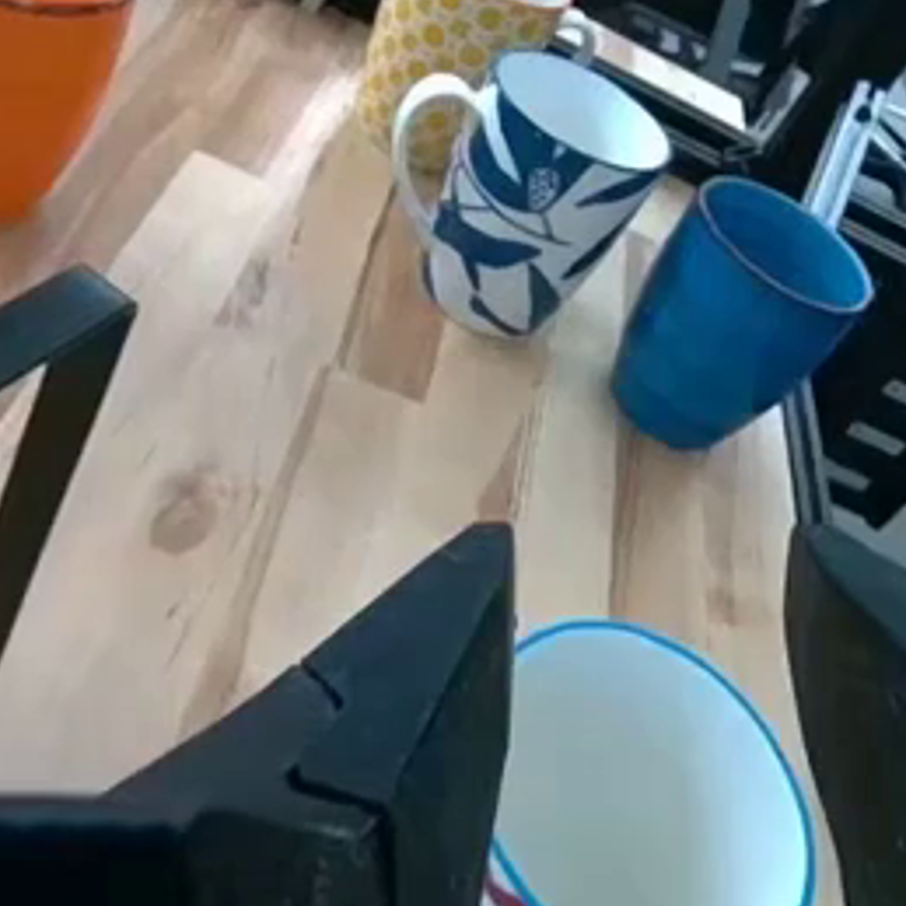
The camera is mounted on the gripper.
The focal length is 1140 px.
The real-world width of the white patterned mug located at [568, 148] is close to 4.1 inches.
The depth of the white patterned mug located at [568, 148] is 17.7 inches.
